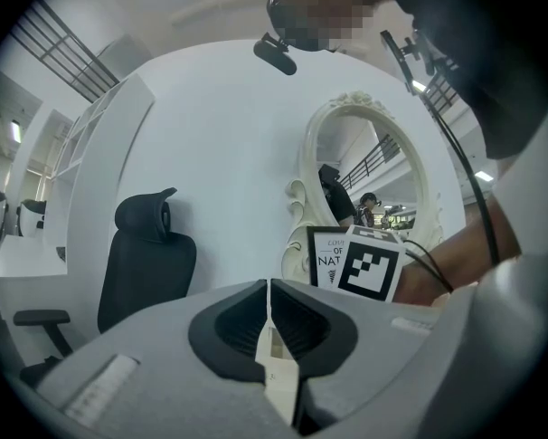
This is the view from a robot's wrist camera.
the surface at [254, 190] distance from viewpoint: 42.4 centimeters.
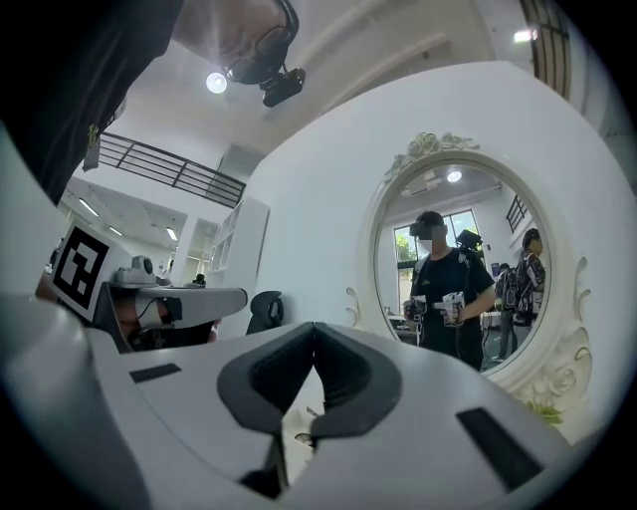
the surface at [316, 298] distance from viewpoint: 60.5 centimeters.
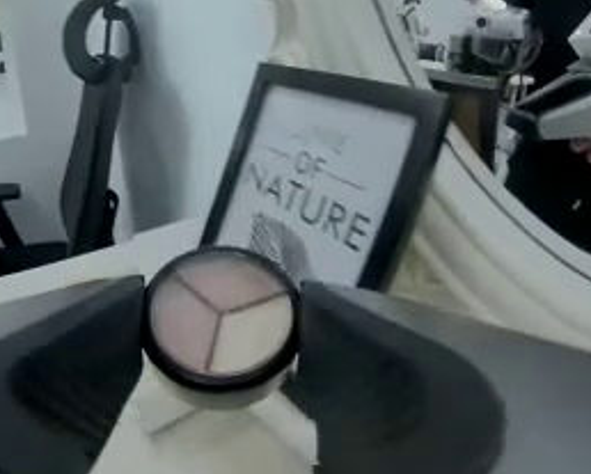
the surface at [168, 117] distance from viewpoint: 57.0 centimeters.
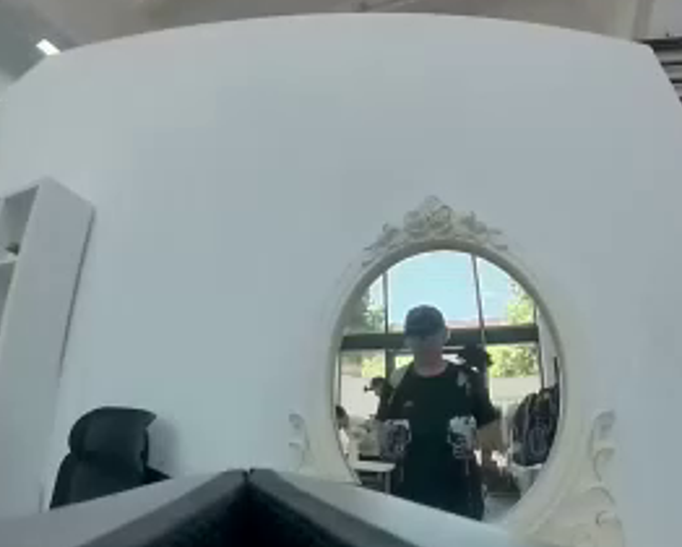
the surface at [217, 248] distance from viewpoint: 106.7 centimeters.
